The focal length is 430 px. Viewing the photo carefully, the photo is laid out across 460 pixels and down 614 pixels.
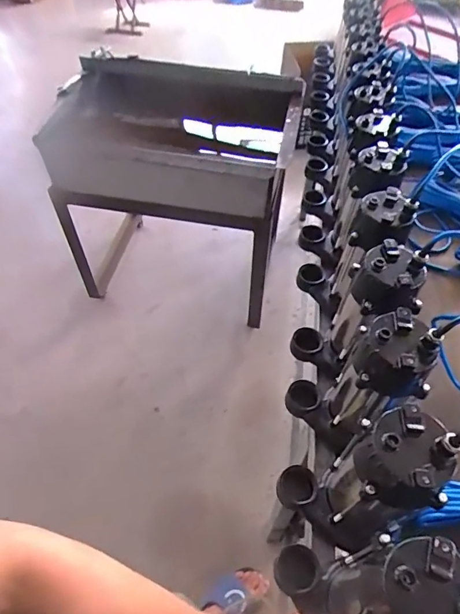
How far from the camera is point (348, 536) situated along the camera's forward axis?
21.92 inches

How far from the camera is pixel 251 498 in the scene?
55.87 inches

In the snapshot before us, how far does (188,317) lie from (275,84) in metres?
0.897

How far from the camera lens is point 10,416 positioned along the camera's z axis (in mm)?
1668

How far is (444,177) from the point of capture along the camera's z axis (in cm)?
111.3

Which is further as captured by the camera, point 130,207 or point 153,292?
point 153,292

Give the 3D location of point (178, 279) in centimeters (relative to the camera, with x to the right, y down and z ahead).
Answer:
(-21.2, -11.4, 175.9)

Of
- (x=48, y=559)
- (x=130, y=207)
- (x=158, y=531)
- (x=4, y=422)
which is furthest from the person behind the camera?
(x=4, y=422)

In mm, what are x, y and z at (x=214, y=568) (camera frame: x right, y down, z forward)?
(-51, 835, 1359)

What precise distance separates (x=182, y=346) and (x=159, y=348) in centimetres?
8.5

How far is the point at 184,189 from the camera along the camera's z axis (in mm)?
1221

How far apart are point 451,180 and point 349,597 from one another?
99.8 cm

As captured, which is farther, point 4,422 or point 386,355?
point 4,422

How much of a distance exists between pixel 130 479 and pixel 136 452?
98mm

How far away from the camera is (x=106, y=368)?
162.1 cm

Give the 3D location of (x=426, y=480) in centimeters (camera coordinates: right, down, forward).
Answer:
(18.7, 16.5, 40.5)

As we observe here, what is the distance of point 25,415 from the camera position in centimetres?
166.6

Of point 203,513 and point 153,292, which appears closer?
point 203,513

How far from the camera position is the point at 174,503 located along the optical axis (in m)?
1.487

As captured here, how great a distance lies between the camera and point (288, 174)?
7.303 ft

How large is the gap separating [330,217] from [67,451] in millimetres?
1279

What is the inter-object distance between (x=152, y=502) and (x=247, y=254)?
1.006 metres

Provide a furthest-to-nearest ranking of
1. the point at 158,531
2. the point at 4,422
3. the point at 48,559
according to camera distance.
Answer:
the point at 4,422 → the point at 158,531 → the point at 48,559
